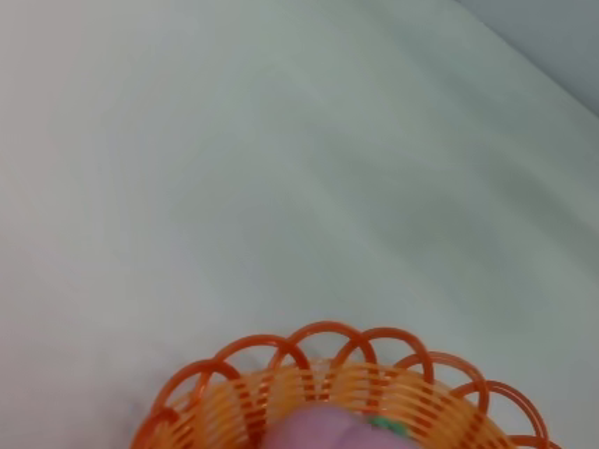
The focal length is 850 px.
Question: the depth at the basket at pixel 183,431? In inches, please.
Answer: The basket at pixel 183,431 sits about 10.1 inches away.

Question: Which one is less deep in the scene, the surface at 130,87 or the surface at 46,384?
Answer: The surface at 46,384 is nearer.

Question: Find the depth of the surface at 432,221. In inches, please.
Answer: The surface at 432,221 sits about 19.3 inches away.

